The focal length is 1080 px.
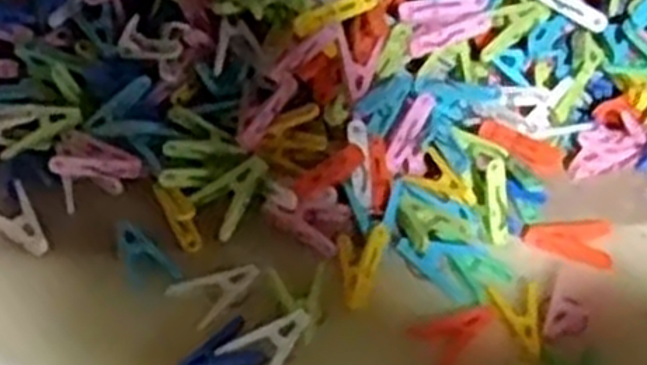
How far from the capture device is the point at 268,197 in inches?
27.06

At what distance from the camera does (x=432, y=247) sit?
668mm

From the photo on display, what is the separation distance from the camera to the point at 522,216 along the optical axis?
693 mm

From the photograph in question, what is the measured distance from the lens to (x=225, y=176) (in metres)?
0.680

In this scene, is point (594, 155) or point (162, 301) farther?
point (594, 155)

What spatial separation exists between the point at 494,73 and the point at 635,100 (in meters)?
0.094

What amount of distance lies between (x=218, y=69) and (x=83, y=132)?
9.8cm

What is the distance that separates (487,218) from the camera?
680 millimetres

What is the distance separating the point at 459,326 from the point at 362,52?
0.632ft

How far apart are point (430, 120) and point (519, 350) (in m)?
0.165

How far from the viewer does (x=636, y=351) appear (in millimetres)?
654

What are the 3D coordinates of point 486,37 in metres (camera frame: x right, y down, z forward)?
(0.110, -0.098, 0.737)

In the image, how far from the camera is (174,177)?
68.2 centimetres

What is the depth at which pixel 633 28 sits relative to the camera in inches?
29.08

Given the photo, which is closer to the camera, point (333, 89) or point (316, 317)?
point (316, 317)

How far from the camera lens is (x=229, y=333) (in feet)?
2.028

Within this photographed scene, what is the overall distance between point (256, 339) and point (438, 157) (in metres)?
0.180

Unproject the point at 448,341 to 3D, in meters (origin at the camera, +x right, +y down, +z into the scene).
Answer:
(0.073, 0.094, 0.631)

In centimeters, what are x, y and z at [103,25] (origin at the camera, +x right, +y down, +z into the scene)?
(-14.8, -10.5, 72.5)

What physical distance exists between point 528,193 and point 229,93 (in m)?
0.208
